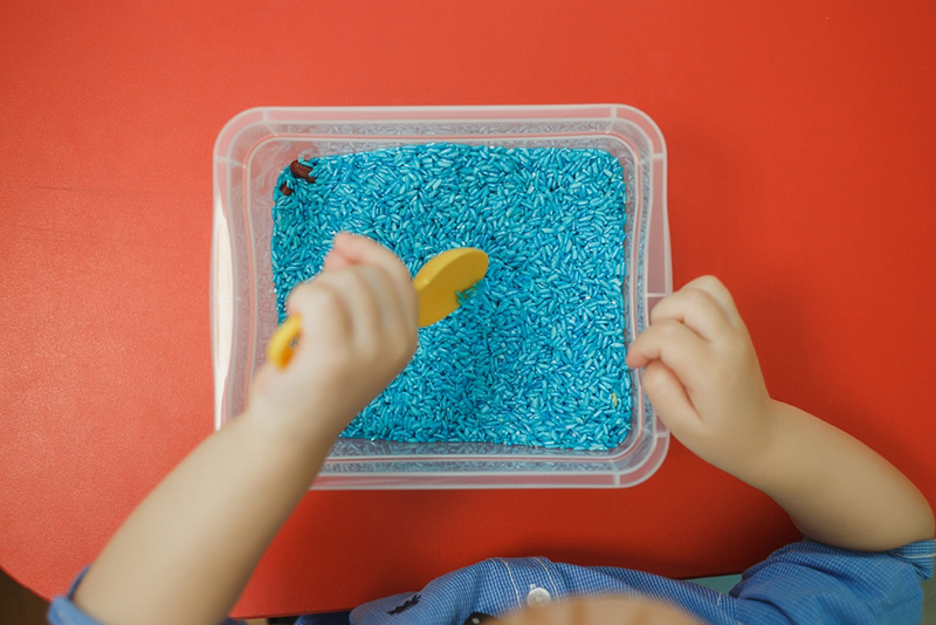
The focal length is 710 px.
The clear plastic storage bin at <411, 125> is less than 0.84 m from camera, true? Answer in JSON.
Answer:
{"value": true}
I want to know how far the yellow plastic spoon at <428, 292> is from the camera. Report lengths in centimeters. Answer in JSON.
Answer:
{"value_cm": 38.8}
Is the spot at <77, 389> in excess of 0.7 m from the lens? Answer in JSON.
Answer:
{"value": false}
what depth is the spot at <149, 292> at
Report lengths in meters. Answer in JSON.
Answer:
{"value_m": 0.440}
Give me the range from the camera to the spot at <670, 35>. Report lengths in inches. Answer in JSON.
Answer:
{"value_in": 18.0}
